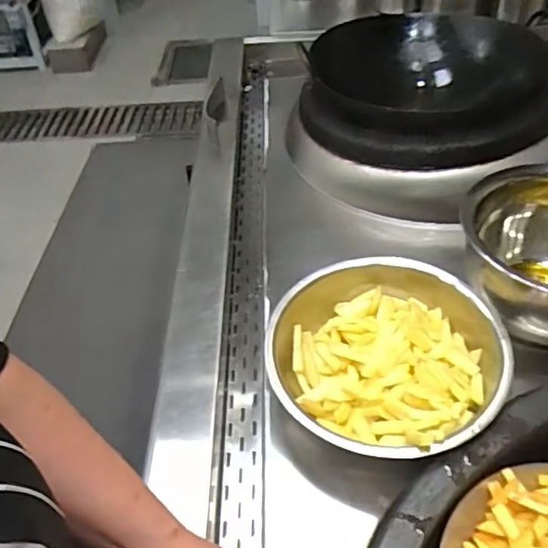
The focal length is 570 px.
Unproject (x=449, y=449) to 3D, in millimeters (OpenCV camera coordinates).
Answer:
(182, 182, 597)

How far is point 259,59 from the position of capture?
1536 mm

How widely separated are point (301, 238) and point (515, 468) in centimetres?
46.9

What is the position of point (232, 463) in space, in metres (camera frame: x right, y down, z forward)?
(-0.049, 0.223, 0.679)

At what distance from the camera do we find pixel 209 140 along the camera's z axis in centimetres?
115.2

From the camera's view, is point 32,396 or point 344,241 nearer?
point 32,396

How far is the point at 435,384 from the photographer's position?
66.3 cm

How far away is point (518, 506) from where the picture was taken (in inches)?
22.82

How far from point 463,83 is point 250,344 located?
703 millimetres

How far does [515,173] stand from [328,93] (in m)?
0.35

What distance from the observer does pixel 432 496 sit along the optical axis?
0.57m

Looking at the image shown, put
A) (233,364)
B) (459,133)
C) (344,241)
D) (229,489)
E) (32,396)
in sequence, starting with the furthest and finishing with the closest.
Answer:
(344,241), (459,133), (233,364), (229,489), (32,396)

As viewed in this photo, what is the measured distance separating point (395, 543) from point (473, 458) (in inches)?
4.95

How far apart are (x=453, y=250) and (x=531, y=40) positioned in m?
0.44

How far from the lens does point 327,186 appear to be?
3.565 ft

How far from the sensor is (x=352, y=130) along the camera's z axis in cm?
97.3

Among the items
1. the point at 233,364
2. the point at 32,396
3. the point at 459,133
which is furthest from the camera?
the point at 459,133

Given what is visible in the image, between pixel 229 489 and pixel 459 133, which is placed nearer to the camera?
pixel 229 489

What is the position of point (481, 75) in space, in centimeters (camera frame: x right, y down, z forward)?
(40.4, -38.6, 111.6)

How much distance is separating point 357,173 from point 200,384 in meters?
0.49

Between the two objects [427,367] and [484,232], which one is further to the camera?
[484,232]

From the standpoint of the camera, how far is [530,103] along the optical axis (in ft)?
2.99

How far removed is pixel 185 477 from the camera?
64.3cm
